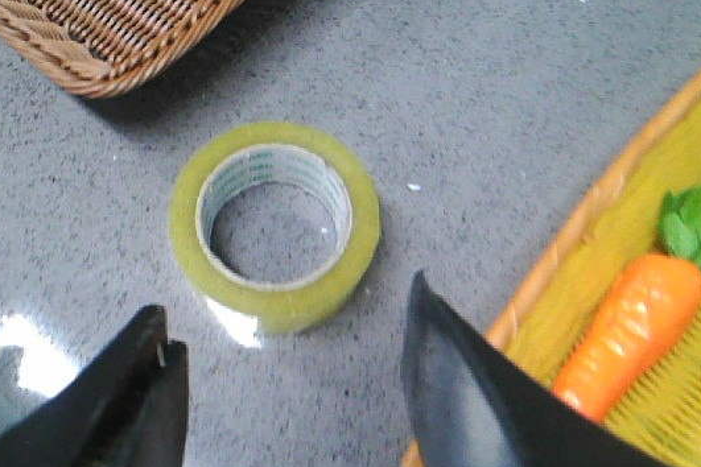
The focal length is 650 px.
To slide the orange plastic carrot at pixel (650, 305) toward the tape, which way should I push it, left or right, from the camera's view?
left
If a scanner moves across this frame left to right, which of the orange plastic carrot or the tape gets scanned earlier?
the tape
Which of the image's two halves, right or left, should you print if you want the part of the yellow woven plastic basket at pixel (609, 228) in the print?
right
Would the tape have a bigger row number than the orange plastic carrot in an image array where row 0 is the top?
no
